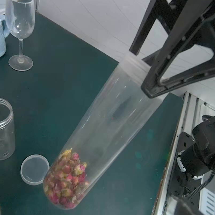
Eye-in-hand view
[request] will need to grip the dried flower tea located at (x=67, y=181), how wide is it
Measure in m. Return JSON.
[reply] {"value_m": 0.048}
